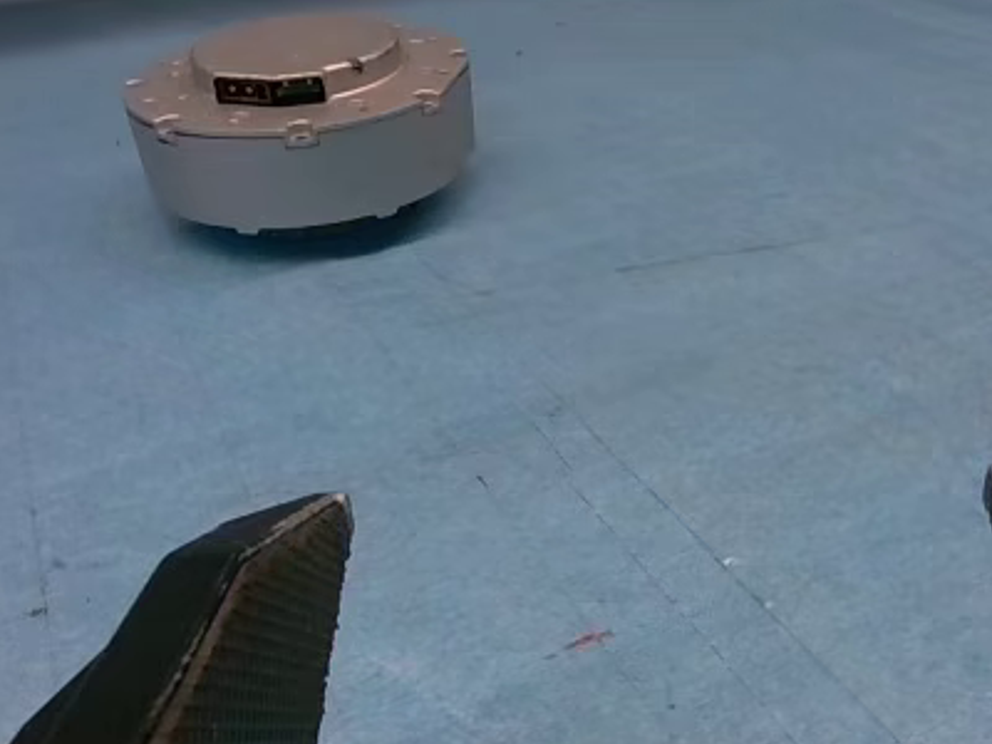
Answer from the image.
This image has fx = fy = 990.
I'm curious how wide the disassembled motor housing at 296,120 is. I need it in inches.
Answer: I'd say 3.5 in.
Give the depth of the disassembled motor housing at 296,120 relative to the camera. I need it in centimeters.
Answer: That's 24.4 cm.
